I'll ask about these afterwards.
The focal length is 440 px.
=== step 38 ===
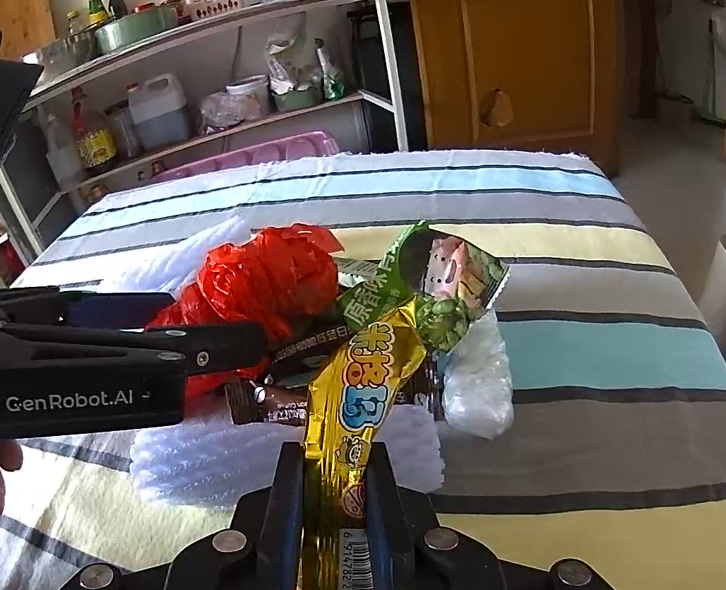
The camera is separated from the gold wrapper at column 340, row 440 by 10.7 centimetres.
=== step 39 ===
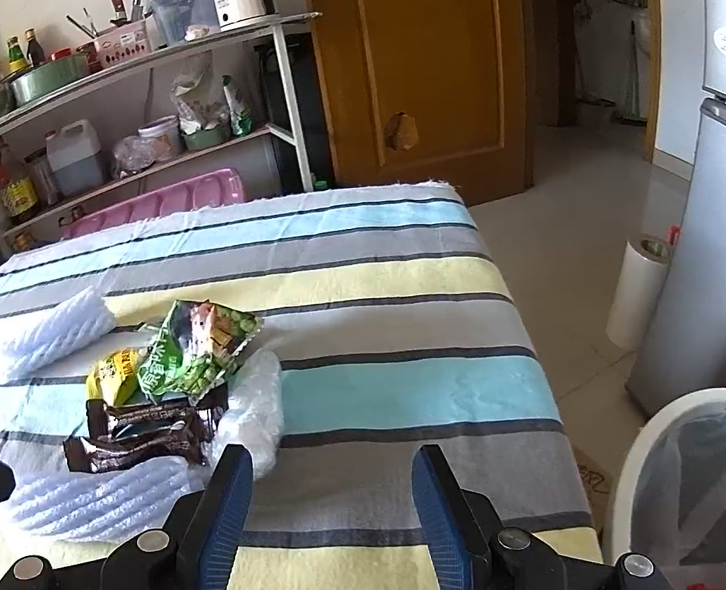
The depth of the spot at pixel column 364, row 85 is 115.8 centimetres.
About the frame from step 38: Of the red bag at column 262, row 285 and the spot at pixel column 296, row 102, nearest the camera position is the red bag at column 262, row 285.
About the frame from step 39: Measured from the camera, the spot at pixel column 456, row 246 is 32.7 centimetres away.
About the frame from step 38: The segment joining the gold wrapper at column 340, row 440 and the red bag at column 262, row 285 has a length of 8.3 centimetres.
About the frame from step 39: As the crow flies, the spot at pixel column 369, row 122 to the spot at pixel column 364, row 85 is 11.8 centimetres.
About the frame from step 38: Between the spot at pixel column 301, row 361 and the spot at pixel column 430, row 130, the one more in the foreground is the spot at pixel column 301, row 361.
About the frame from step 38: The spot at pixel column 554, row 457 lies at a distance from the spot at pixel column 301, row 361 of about 11.2 centimetres.
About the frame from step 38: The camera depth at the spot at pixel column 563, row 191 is 32.7 centimetres.
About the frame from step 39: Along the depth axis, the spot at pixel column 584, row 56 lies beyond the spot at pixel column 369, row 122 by 121.4 centimetres.
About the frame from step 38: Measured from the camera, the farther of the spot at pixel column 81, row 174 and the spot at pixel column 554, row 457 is the spot at pixel column 81, row 174.
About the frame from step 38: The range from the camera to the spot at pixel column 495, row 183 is 34.5 centimetres.
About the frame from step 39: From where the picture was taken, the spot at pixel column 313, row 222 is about 38.6 centimetres away.
